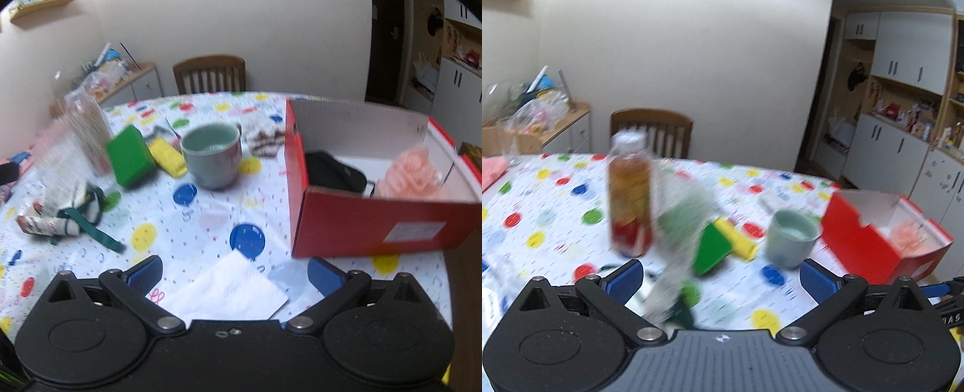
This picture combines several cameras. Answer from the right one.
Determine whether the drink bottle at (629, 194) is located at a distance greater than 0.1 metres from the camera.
Yes.
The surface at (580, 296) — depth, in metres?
0.079 metres.
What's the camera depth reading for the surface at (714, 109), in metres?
1.286 metres.
